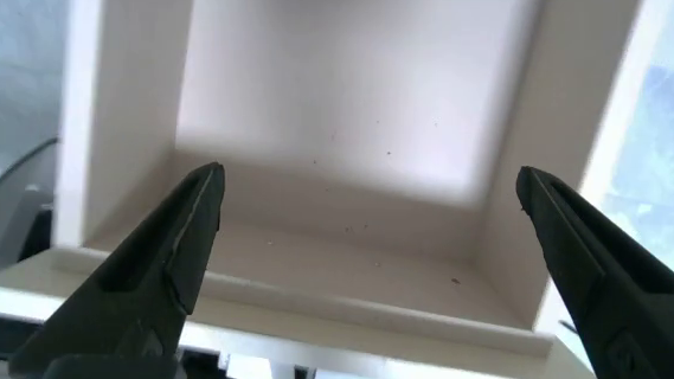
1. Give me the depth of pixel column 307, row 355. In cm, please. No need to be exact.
Depth: 23 centimeters.
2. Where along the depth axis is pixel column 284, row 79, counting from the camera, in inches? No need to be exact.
Its depth is about 15 inches.
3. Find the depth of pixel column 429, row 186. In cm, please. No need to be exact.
39 centimeters from the camera.
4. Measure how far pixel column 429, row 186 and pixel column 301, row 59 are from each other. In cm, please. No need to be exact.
Roughly 18 centimeters.
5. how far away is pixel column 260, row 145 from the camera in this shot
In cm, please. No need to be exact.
39 centimeters.
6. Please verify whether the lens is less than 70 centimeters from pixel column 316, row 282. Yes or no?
yes
